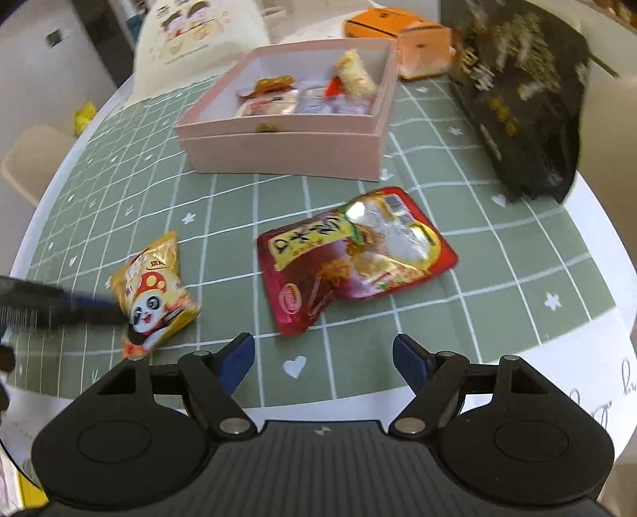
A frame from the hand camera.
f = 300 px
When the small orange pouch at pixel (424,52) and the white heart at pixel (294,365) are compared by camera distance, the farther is the small orange pouch.
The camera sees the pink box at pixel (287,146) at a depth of 0.222 m.
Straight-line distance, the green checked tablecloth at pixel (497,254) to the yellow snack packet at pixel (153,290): 0.244 m.
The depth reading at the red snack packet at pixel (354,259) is 0.178 m.
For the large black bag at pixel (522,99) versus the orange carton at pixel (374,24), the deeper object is the orange carton.
